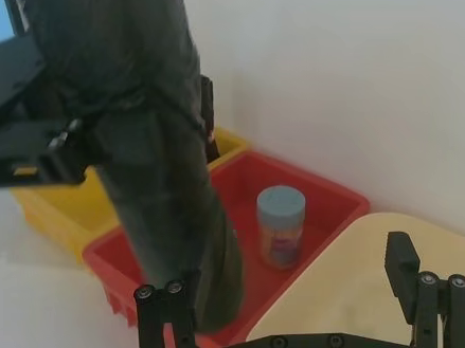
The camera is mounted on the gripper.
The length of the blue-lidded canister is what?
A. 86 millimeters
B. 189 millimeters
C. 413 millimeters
A
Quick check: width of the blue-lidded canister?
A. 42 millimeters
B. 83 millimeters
A
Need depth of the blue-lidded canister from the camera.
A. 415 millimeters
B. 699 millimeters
A
